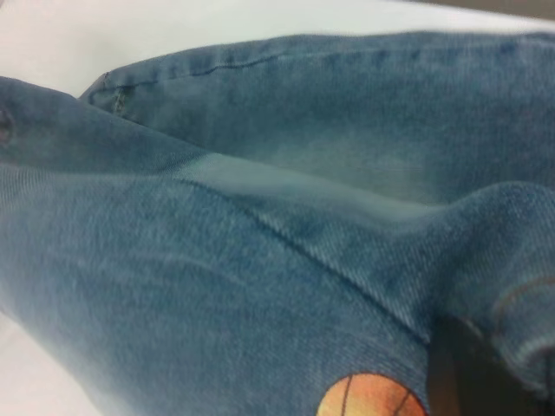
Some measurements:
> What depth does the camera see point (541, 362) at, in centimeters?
10.7
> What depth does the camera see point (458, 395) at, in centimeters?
9.5
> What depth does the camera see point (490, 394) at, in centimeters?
9.0
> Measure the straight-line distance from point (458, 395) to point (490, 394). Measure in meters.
0.006
